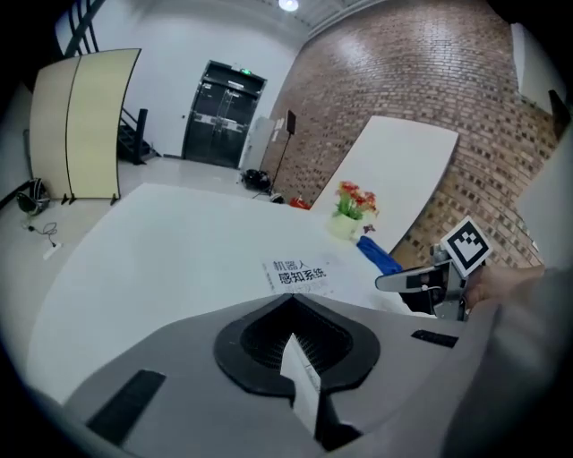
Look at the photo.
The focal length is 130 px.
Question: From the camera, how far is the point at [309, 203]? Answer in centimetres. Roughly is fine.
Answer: about 198 centimetres

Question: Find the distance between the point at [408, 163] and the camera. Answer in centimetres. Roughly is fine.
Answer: about 78 centimetres

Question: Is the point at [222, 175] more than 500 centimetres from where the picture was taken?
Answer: nope

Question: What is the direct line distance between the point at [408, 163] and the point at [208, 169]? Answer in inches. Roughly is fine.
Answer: about 169 inches

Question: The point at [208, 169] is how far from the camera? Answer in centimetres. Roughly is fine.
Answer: about 334 centimetres

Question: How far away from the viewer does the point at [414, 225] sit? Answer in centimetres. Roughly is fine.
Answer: about 72 centimetres

